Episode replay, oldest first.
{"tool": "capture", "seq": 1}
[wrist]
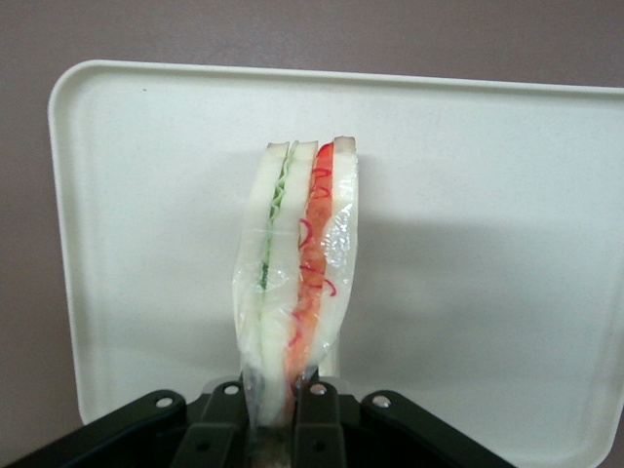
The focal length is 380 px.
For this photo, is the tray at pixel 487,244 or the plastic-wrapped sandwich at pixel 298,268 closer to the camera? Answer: the plastic-wrapped sandwich
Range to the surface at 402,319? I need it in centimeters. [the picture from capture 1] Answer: approximately 25.5 cm
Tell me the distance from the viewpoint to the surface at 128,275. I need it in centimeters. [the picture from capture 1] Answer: approximately 25.5 cm
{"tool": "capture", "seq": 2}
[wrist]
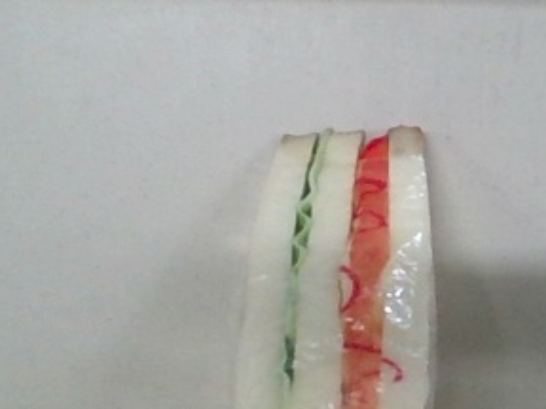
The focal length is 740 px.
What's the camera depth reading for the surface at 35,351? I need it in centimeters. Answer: approximately 26.5 cm
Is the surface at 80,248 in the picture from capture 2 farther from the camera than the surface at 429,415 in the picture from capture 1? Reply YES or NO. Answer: YES
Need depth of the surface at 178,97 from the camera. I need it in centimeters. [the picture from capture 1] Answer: approximately 22.8 cm
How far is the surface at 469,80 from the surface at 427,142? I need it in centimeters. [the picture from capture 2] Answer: approximately 2.4 cm
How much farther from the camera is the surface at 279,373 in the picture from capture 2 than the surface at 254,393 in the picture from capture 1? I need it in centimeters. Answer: 5.1 cm
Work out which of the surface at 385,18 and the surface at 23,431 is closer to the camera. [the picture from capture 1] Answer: the surface at 385,18
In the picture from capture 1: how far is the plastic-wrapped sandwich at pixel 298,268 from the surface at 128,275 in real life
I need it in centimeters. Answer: approximately 17.0 cm
